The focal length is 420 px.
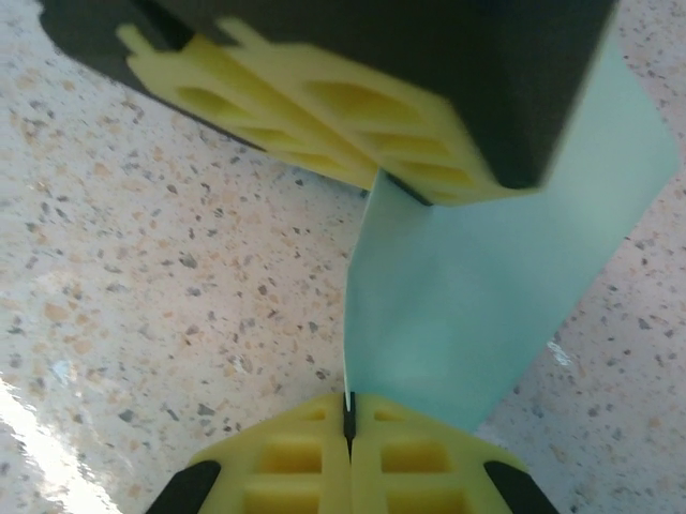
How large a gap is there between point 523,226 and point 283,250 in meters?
0.073

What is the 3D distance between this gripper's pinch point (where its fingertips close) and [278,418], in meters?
0.022

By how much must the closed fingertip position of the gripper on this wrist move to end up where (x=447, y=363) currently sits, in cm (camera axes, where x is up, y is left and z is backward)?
(0.6, -2.7, -2.3)

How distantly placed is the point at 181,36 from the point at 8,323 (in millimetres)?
93

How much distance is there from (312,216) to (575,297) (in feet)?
0.281

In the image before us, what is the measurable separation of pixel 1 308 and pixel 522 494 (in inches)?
4.54

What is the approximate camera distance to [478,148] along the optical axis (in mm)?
44

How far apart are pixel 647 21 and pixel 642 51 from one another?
0.051ft

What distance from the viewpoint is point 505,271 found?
0.125 meters

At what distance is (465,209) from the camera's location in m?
0.123

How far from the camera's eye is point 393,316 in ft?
0.376

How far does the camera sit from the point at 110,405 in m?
0.099

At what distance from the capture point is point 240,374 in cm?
10.6

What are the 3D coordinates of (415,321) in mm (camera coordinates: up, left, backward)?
(-17, -19, -115)

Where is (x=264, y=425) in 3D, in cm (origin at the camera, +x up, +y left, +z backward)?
(-2.9, 1.4, -7.4)

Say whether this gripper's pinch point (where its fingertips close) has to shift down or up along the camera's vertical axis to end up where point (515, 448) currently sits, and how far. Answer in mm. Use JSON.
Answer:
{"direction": "down", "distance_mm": 18}

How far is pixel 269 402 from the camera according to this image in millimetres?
106

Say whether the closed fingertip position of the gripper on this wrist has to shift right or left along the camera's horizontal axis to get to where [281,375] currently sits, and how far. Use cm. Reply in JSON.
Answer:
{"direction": "left", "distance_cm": 1.8}

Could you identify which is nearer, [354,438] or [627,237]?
[354,438]

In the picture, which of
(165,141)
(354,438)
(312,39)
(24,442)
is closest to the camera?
(312,39)

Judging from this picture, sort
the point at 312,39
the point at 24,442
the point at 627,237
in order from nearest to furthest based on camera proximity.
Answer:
the point at 312,39 < the point at 24,442 < the point at 627,237

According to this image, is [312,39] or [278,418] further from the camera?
[278,418]

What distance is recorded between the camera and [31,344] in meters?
0.098

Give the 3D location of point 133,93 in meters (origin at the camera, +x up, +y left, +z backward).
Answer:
(0.047, 0.060, -0.117)

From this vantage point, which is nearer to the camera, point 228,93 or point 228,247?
point 228,93

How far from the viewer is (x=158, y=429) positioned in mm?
100

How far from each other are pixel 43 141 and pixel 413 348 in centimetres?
11.2
